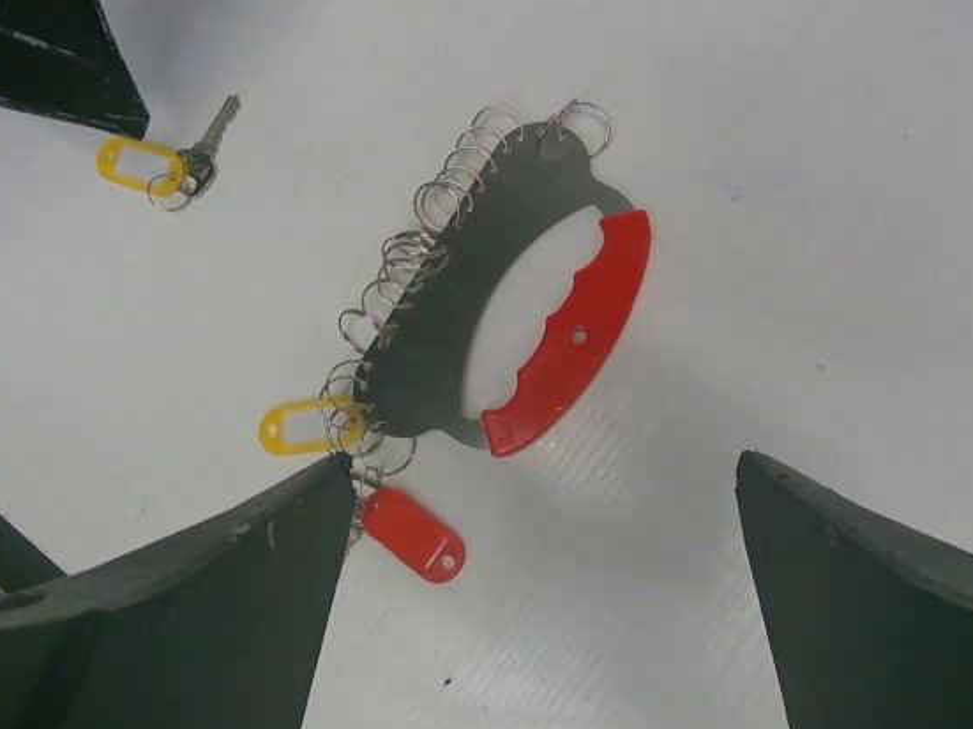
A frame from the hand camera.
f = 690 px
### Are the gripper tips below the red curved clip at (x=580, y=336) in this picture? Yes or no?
yes

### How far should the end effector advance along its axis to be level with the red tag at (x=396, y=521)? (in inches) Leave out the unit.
2.2

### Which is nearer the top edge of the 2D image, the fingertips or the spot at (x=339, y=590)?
the fingertips

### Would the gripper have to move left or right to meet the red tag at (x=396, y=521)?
left

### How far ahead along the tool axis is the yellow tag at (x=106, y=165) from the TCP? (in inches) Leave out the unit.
8.3

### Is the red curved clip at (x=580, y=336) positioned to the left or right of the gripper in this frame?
right

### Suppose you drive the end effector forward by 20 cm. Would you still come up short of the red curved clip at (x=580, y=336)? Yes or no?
no

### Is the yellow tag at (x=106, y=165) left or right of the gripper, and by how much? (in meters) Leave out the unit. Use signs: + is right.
-0.212

